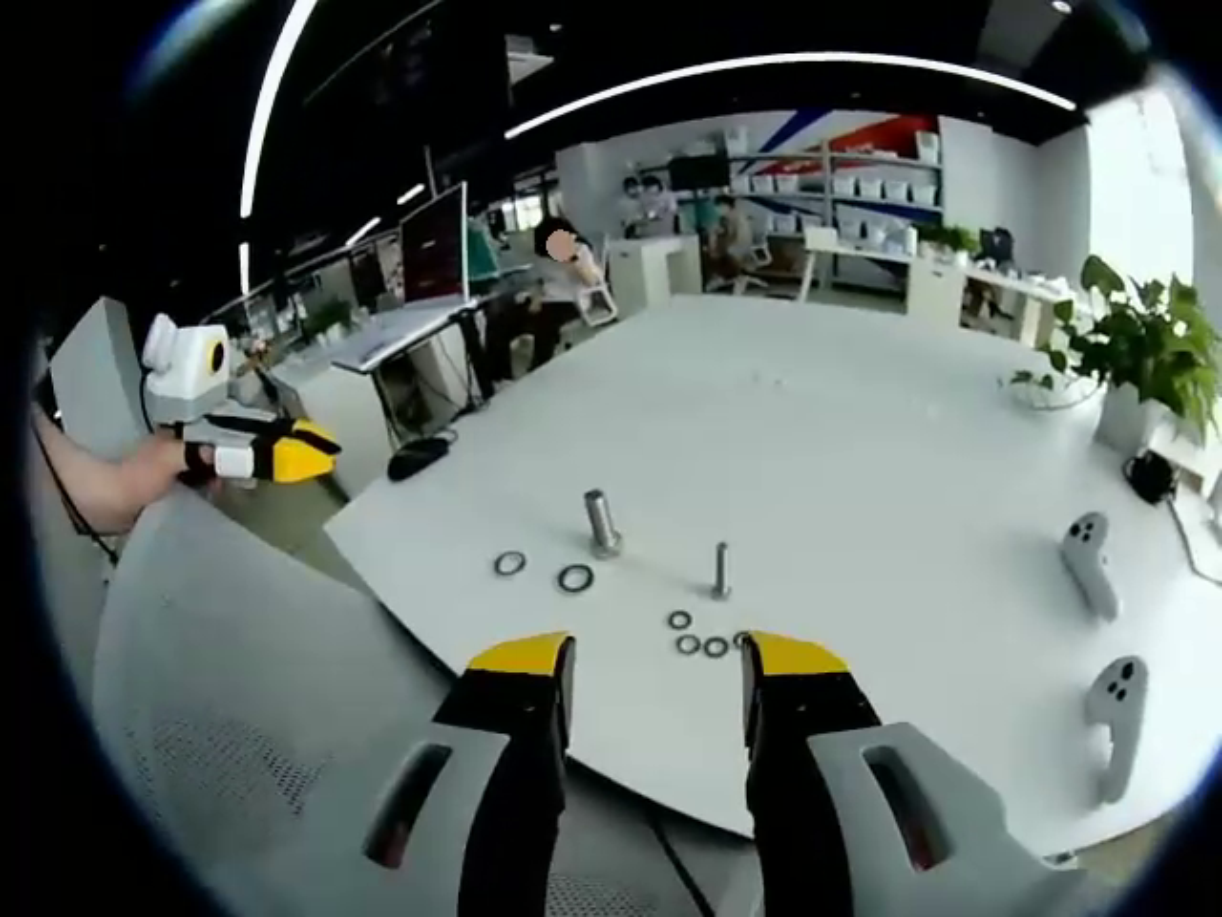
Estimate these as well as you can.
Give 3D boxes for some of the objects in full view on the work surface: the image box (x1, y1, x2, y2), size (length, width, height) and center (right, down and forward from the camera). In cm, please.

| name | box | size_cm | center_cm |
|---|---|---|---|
| large metal bolt | [584, 489, 622, 560] | [2.4, 1.2, 6.6] | [-0.9, 6.2, 35.8] |

